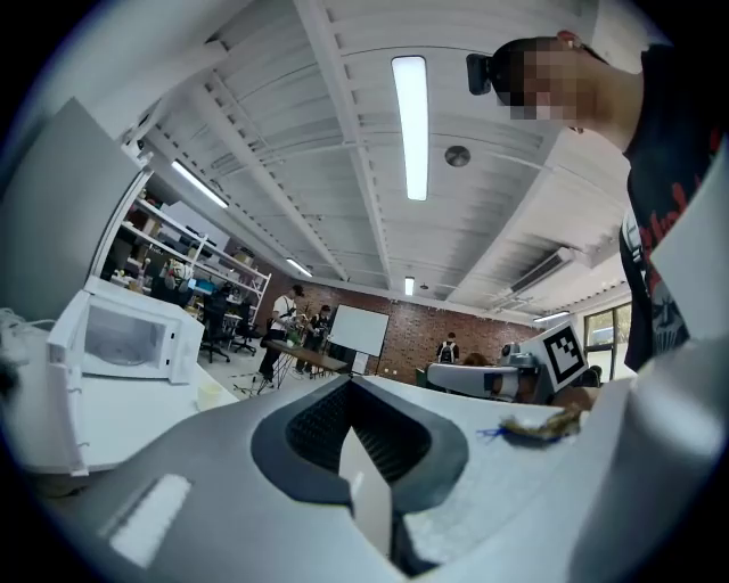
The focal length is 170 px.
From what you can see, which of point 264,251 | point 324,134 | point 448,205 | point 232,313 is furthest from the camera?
point 264,251

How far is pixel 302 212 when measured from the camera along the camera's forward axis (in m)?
2.905

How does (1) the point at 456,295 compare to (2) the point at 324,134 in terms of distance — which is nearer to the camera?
(2) the point at 324,134

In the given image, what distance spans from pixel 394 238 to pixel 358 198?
1.025 meters

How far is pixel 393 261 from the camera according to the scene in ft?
12.730

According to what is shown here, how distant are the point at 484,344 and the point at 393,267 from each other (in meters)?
3.558

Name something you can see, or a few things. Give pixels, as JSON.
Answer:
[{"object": "microwave", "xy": [125, 336]}]

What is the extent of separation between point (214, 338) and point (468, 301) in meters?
5.812

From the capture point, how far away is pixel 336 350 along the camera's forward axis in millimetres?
4406

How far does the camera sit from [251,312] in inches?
161.43

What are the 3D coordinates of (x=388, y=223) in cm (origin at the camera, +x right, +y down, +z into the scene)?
(35.1, -107.8, 267.5)

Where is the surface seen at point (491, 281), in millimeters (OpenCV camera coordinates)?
(2774, -182, 3359)

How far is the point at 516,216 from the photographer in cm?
147.8

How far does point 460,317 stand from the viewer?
4.717m

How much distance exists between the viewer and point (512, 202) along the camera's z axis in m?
1.479

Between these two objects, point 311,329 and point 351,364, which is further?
point 351,364

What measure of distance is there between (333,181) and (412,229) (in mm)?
1409

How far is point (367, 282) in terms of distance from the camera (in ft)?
17.120
